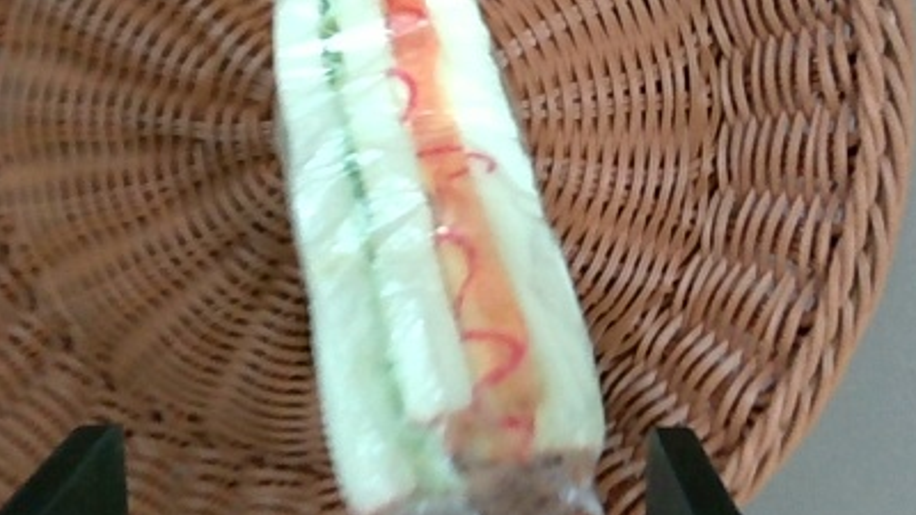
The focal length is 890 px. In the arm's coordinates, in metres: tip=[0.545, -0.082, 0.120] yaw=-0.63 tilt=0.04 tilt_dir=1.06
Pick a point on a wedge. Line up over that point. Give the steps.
Wedge: at (420, 307)
Where the gripper would land: (393, 440)
Error right in the picture ≈ 0.006 m
Error up in the picture ≈ 0.026 m
Picture right, in the arm's axes = (cos(yaw), sin(yaw)) = (cos(-0.63), sin(-0.63)) = (0.808, -0.589)
Picture up, in the arm's axes = (-sin(yaw), cos(yaw)) = (0.589, 0.808)
Move = error right * picture right + error up * picture up = 0.006 * (0.808, -0.589) + 0.026 * (0.589, 0.808) = (0.020, 0.017) m
New position = tip + move = (0.545, -0.082) + (0.020, 0.017) = (0.565, -0.065) m
Length of the move = sqrt(0.020^2 + 0.017^2) = 0.026 m
Already lined up (within 0.02 m)? 0.026 >= 0.02, so no
